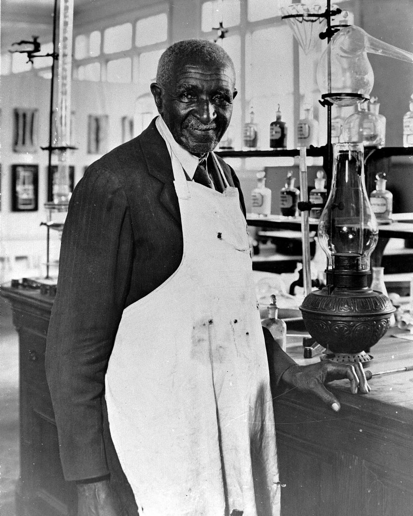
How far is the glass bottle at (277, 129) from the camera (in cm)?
295.5
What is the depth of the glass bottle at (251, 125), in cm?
331.8
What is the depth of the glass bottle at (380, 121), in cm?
258.4
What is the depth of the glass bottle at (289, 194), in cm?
309.4
